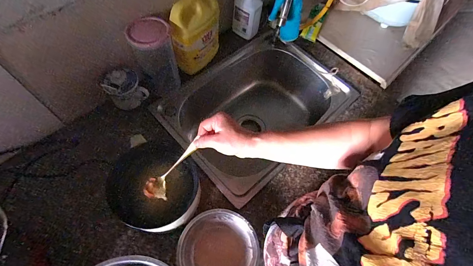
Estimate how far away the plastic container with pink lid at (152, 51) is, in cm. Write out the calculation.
Endpoints: (142, 17), (170, 92)
True span ≈ 20.9 cm
Span in pixels = √((170 − 142)² + (92 − 17)²) = 80 px
Focal length ≈ 250 px
Distance = focal length × true span / span in pixels = 250 × 20.9 / 80 = 65.3 cm
